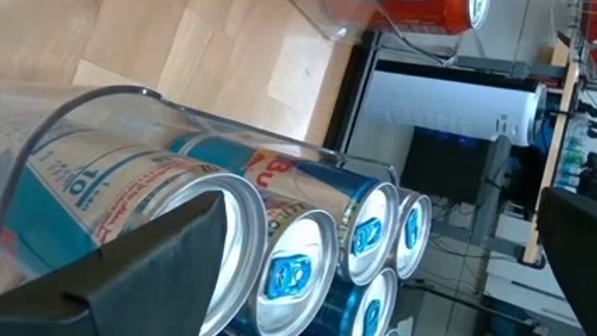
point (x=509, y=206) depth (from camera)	3194 millimeters
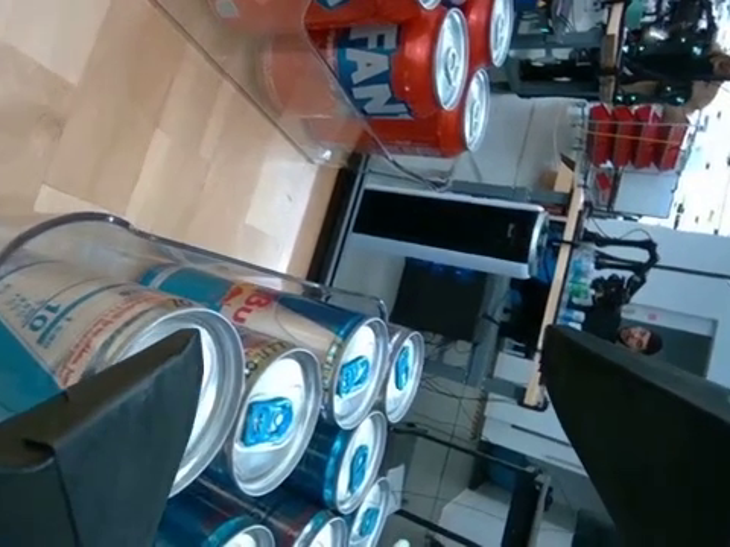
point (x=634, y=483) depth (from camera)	84 millimeters
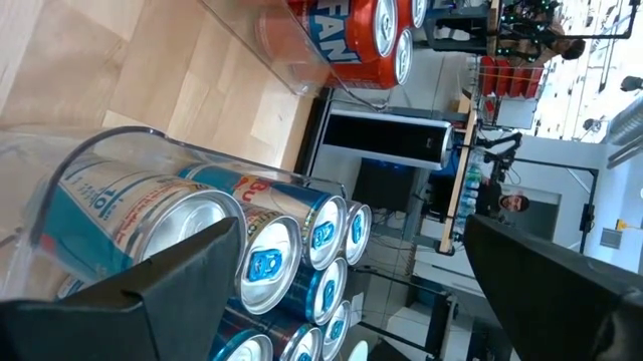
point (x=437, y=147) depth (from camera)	1084 millimeters
